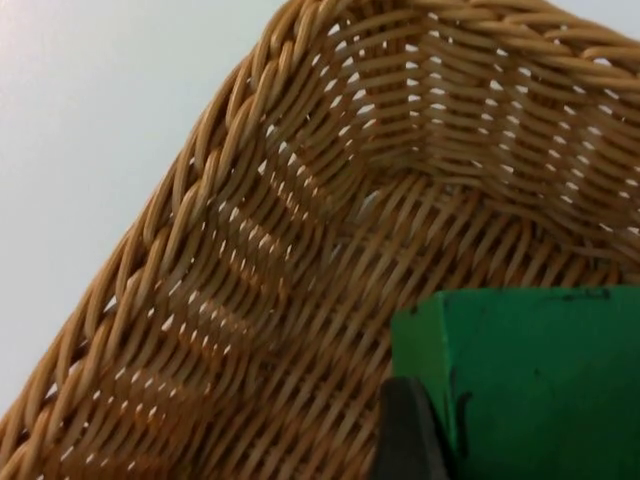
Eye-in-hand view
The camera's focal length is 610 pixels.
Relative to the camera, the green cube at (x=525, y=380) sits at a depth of 9.6 cm.
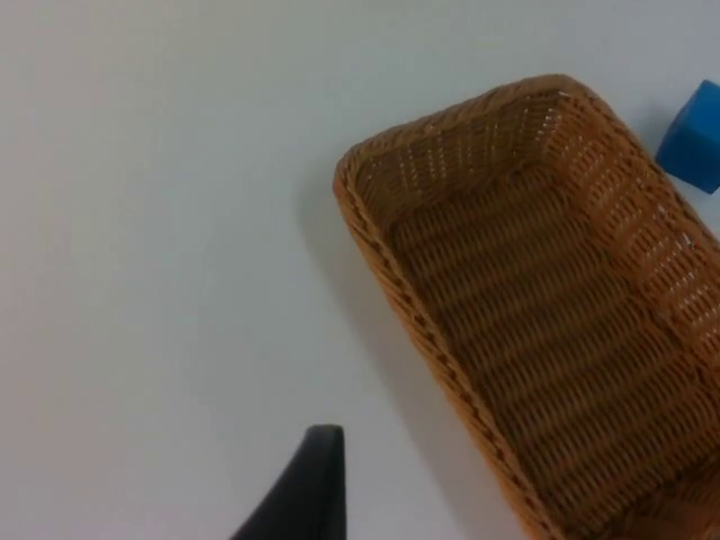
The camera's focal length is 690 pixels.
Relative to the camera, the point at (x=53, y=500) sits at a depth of 38.4 cm.
